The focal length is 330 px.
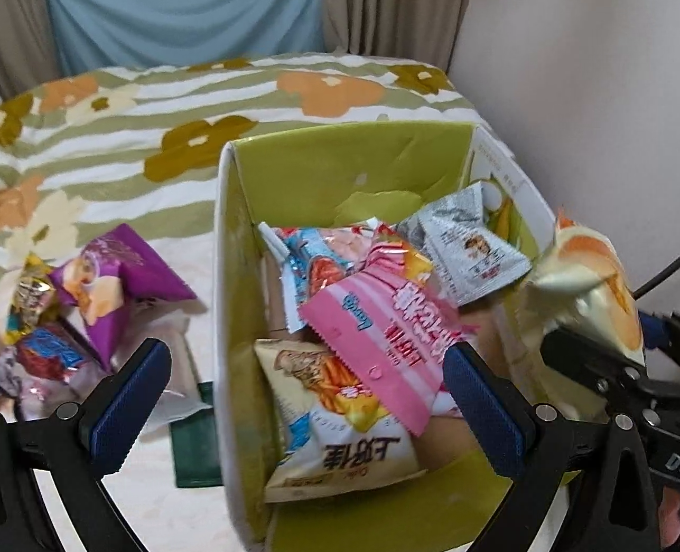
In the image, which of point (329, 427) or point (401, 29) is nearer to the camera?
point (329, 427)

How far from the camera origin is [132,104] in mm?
733

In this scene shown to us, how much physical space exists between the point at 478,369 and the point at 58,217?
85.9 cm

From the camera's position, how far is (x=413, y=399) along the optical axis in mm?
205

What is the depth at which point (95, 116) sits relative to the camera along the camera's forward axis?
684 mm

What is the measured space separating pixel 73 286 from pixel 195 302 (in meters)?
0.13

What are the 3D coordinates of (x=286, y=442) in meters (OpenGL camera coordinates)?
(-0.037, -0.125, -0.219)

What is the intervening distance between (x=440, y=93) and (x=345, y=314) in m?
0.98

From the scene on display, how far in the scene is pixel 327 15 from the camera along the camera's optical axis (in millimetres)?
972

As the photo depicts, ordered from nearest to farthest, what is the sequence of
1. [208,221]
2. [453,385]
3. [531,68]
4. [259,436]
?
[453,385], [259,436], [208,221], [531,68]

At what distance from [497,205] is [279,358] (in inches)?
9.53

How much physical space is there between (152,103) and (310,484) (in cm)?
100.9

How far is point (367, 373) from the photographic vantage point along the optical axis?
0.662 feet

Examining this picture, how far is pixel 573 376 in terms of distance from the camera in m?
0.11

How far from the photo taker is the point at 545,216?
0.757 ft

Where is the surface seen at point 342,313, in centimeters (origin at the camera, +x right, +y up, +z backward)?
(0.1, -2.2, -19.4)

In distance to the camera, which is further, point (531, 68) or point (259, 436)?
point (531, 68)

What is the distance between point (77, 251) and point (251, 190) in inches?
20.65

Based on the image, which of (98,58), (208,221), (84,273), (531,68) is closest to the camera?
(84,273)

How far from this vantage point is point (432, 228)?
10.90 inches

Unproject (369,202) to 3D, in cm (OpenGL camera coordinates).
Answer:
(3.2, 7.6, -33.7)

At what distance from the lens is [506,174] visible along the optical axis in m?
0.27

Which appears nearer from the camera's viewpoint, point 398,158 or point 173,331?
point 173,331
